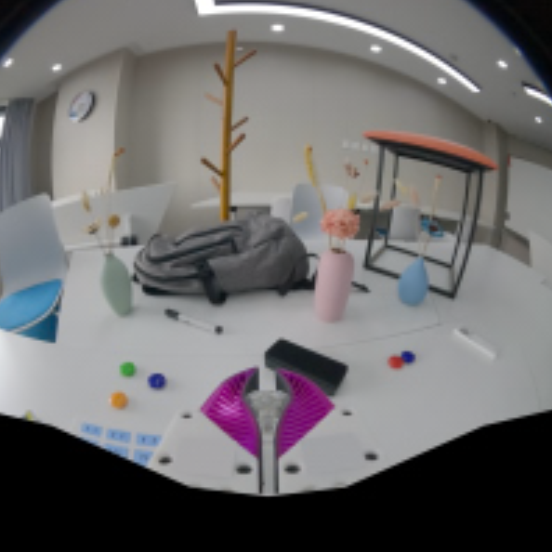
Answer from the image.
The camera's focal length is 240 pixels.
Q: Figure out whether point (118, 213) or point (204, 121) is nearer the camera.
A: point (118, 213)
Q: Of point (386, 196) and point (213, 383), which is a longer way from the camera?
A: point (386, 196)
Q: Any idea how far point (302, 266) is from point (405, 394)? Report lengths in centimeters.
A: 42.0 cm
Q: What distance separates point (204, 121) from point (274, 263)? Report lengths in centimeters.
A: 231.4 cm
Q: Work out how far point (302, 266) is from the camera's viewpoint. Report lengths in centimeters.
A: 65.3 cm
